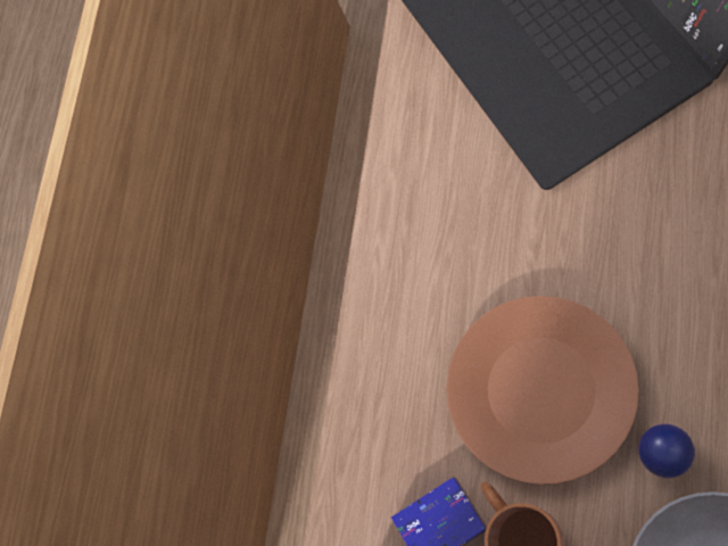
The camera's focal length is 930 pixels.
- What distance separates the mug at (519, 523) from the camera? A rough figure will do. Use a full sentence.
- The estimated depth of the mug at (519, 523) from the camera is 1024 mm.
- Which has more distance from the camera: the spot at (346, 388) or the ball at (667, 451)? Use a full sentence.
- Ranking the ball at (667, 451) and the spot at (346, 388) by depth, the farther comes out as the spot at (346, 388).
- Estimate the camera's range to the plate at (542, 389). A rough figure will do. Use a full sentence.
- Looking through the camera, the plate at (542, 389) is about 1058 mm away.
- The box at (440, 518) — depth? A rough figure will do. Use a full sentence.
- In camera coordinates, the box at (440, 518) has a depth of 1020 mm.
- At what distance from the camera does the spot at (480, 49) appear? A rough figure will do. Use a full sentence.
- In this image, the depth of the spot at (480, 49) is roughly 1182 mm.
